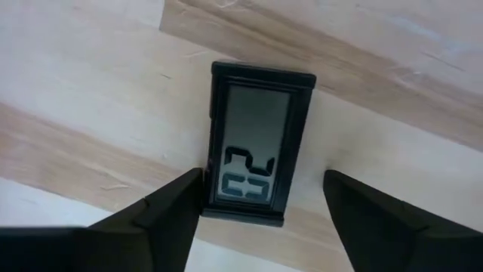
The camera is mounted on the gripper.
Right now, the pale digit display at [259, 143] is 2.1 centimetres from the gripper tips.
